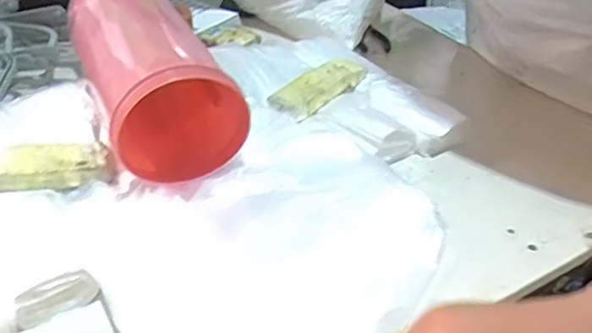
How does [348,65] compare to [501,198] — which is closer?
[501,198]

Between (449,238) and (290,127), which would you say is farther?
(290,127)

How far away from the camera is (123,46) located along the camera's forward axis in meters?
0.64

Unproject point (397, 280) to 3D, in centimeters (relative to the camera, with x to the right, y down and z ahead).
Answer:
(11.1, 12.5, 59.5)

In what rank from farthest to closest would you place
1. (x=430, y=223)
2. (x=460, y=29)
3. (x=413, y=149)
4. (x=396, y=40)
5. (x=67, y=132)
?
(x=460, y=29)
(x=396, y=40)
(x=413, y=149)
(x=67, y=132)
(x=430, y=223)

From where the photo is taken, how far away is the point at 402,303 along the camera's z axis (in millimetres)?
578

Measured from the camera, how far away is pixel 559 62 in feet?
2.88

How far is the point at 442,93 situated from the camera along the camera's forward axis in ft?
3.84

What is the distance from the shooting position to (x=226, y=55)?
35.47 inches

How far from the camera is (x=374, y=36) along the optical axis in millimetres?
1113

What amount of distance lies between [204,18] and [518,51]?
60.9cm

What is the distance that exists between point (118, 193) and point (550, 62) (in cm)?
70.5

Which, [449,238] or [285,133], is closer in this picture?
[449,238]

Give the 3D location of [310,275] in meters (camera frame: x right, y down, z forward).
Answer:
(0.016, 0.121, 0.603)

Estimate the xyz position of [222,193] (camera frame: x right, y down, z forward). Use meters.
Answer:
(-0.087, 0.031, 0.639)

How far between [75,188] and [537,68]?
0.75m

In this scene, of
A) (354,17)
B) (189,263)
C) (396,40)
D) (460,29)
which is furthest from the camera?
(460,29)

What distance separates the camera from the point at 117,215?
24.69 inches

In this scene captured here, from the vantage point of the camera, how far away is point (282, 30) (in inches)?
44.89

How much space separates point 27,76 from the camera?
2.989 ft

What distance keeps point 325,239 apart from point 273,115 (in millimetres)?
224

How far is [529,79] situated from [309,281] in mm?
611

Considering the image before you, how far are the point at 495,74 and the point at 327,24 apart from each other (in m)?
0.34
